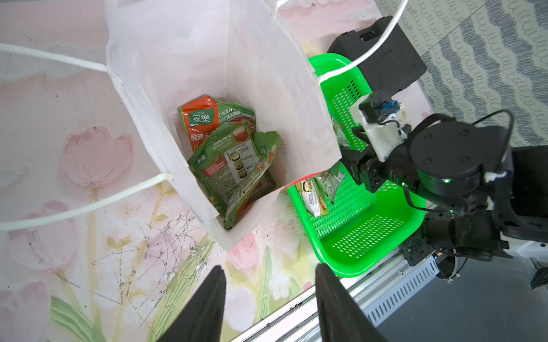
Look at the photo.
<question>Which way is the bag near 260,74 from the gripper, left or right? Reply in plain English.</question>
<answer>For the bag near 260,74, it's left.</answer>
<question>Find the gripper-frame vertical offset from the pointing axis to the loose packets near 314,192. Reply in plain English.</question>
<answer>Shift 0.092 m down.</answer>
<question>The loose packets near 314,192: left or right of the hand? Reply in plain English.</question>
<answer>right</answer>
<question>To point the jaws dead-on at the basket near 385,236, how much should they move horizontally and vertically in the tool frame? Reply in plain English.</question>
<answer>You'd move 0.218 m to the right and 0.187 m down.</answer>
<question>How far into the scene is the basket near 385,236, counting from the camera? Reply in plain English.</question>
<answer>Roughly 0.363 m from the viewpoint.</answer>
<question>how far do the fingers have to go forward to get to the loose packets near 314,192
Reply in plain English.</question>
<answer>Approx. 0.206 m.</answer>
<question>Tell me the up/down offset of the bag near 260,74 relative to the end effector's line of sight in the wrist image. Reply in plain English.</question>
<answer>Go 0.075 m up.</answer>
